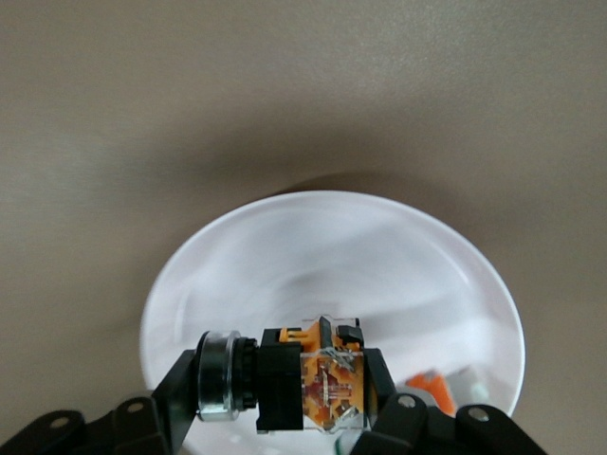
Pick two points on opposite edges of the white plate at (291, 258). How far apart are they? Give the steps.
Physical size ≈ 16.7 cm
Edge pixels: (156, 282), (515, 309)
Size in the image = √((515 - 156)² + (309 - 282)²) = 360 px
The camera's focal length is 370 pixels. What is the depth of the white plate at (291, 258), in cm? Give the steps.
Depth = focal length × physical size / size in the image = 370 × 16.7 / 360 = 17.2 cm
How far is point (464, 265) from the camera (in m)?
0.17
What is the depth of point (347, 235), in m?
0.17
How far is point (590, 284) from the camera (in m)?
0.18
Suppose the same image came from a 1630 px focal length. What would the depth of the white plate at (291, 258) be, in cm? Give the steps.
Depth = focal length × physical size / size in the image = 1630 × 16.7 / 360 = 75.6 cm
